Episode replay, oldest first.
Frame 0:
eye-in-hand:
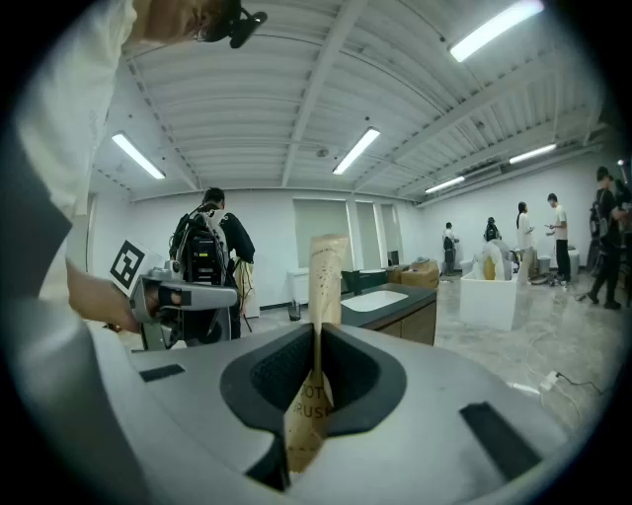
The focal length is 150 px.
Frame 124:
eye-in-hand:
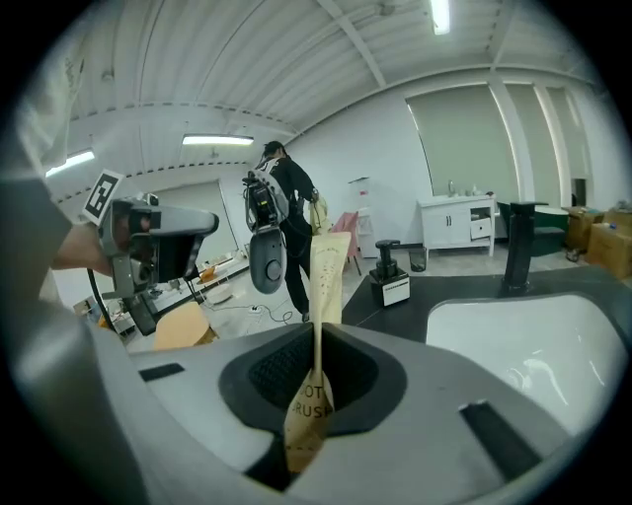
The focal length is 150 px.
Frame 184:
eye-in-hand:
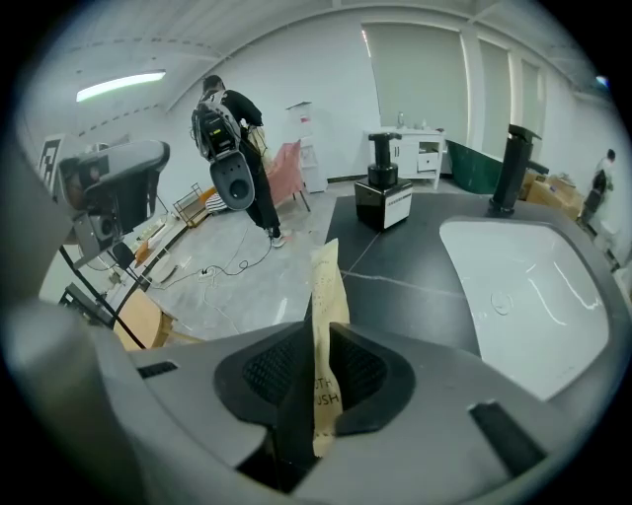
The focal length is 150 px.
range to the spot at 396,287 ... 0.16 metres
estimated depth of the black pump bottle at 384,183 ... 0.19 metres
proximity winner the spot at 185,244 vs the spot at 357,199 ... the spot at 357,199
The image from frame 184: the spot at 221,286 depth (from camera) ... 1.32 metres
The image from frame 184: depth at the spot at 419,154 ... 1.54 metres
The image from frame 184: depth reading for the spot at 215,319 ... 1.06 metres
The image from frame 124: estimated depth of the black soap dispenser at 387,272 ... 0.30 metres
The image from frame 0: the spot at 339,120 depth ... 1.73 metres
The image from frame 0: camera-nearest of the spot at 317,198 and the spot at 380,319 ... the spot at 380,319
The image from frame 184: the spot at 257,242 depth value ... 1.74 metres
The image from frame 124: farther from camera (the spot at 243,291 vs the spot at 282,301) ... the spot at 243,291
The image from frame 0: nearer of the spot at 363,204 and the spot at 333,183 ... the spot at 333,183
